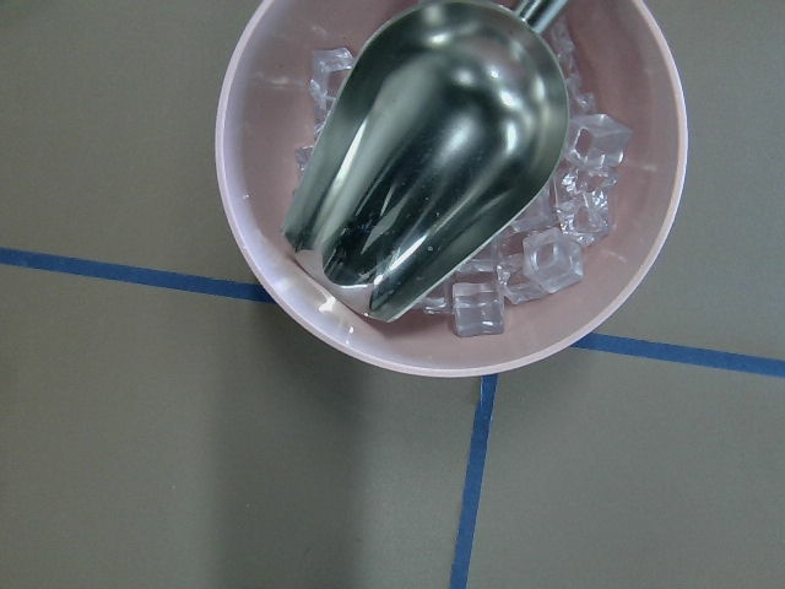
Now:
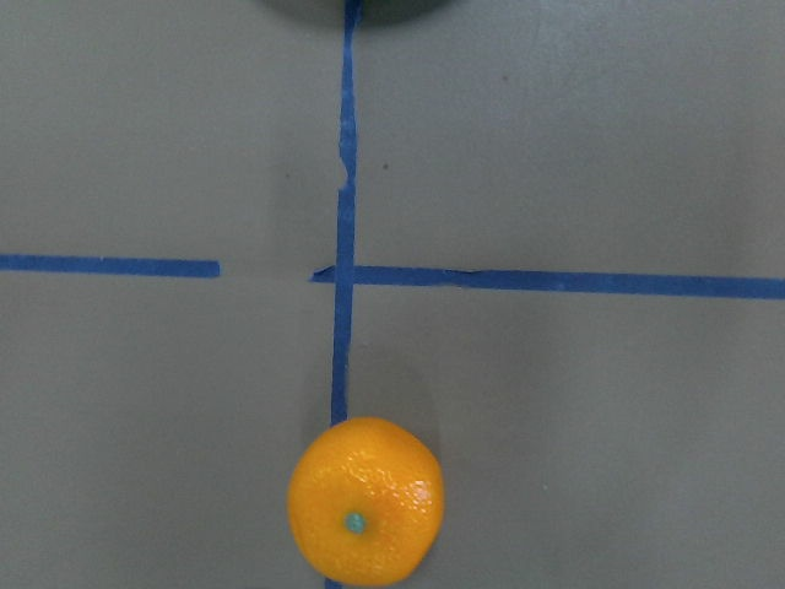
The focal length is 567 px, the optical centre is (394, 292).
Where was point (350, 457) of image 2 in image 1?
out of view
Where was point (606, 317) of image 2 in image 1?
[53, 291]
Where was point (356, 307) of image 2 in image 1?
out of view
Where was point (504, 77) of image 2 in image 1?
out of view
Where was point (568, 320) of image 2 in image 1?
[25, 291]
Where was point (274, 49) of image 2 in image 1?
out of view
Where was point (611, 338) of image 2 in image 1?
[56, 308]
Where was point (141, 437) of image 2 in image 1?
out of view
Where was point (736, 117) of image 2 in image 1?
[161, 144]
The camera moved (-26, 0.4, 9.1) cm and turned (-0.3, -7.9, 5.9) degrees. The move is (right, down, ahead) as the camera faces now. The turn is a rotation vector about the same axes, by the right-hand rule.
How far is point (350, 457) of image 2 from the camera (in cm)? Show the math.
Match in image 1: out of view, so can't triangulate
Depth by eye ≈ 25.4 cm
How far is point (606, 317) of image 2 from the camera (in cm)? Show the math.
Match in image 1: (53, 291)
Lens distortion: small
Corrected for the turn = (53, 291) rotated by (0.3, 7.9, -5.9) degrees = (153, 317)
Shift in x = 153 − 606 = -453 px
Pixels from centre = 153 − 394 = -241 px
Depth = (focal length × move right − pixels from centre × move ahead) ÷ shift = (567 × (-26) − (-241) × 9.1) ÷ (-453) = (-14742 − (-2193.1)) ÷ (-453) = -12548.9 ÷ (-453) = 27.7 cm
